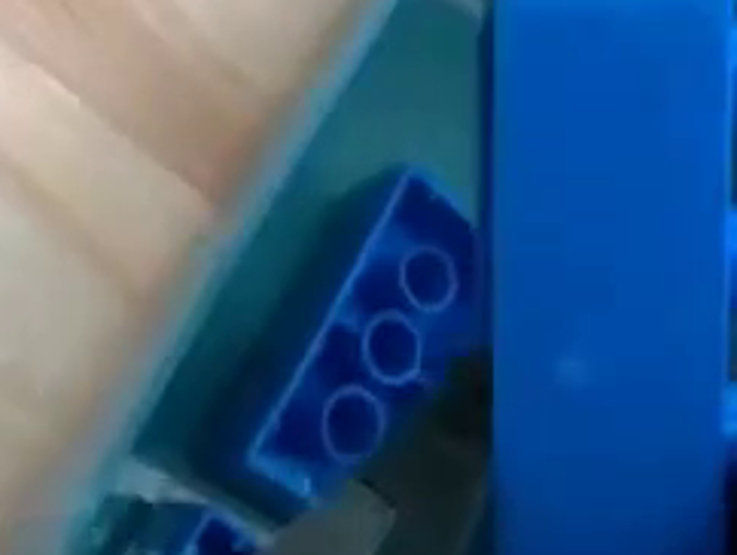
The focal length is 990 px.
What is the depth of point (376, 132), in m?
0.21
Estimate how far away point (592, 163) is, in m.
0.08
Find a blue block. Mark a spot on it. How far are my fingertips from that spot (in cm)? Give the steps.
Where the fingertips would meet: pixel (583, 395), depth ≈ 10.9 cm
Blue block: pixel (628, 71), depth ≈ 7.8 cm
Forward = object depth - fingertip depth = 7.8 - 10.9 = -3.1 cm
Right of the fingertips ≈ 0.1 cm
Down from the fingertips ≈ -3.1 cm
Distance = sqrt(forward^2 + right^2 + down^2) = sqrt((-3.1)^2 + 0.1^2 + (-3.1)^2) = 4.4 cm
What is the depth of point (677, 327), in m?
0.08
